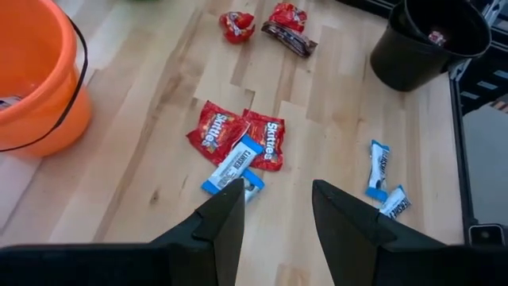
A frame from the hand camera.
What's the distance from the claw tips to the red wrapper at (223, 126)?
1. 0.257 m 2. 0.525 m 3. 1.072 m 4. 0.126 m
1
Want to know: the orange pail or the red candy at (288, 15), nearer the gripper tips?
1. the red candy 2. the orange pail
2
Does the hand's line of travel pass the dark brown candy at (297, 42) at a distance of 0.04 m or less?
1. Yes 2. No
2
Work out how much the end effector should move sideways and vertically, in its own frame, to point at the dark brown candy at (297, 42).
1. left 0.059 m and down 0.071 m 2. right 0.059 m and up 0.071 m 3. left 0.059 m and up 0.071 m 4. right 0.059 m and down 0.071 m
2
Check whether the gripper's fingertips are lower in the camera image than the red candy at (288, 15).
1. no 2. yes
2
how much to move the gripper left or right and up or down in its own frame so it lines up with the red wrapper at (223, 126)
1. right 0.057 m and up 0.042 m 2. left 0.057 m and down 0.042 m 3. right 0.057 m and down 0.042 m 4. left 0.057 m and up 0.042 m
2
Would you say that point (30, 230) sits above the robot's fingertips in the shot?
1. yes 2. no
2
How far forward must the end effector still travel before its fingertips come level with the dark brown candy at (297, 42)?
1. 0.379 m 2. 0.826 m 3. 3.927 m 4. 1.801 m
1
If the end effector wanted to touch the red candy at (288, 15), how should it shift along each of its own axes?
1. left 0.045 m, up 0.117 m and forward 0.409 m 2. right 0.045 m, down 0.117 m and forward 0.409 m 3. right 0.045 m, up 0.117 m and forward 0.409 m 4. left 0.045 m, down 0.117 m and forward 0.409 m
3
